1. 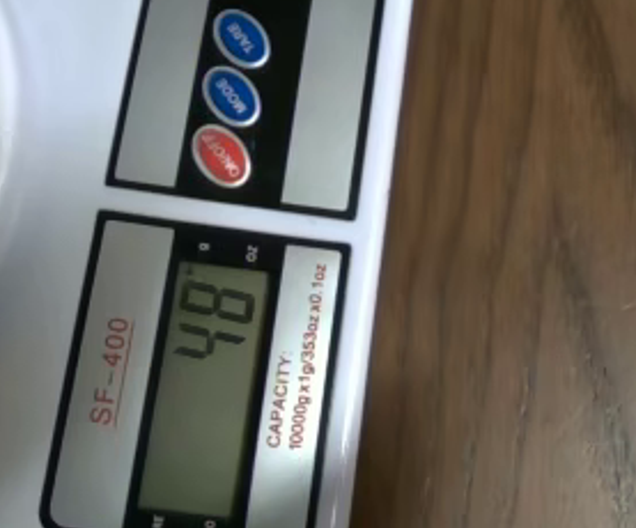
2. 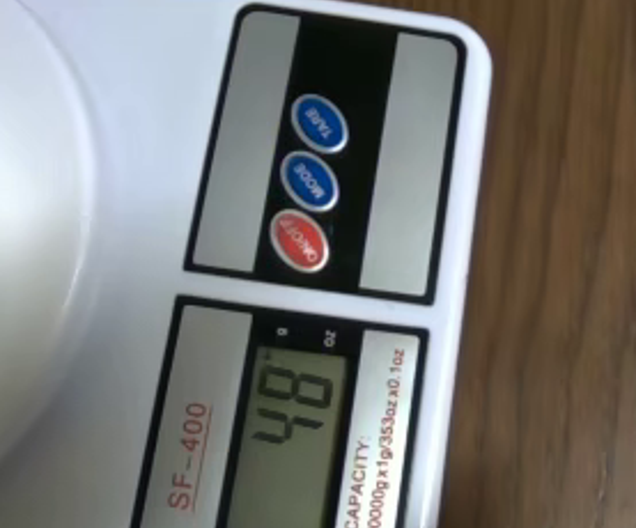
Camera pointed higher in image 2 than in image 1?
yes
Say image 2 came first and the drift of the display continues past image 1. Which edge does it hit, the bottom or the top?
the top
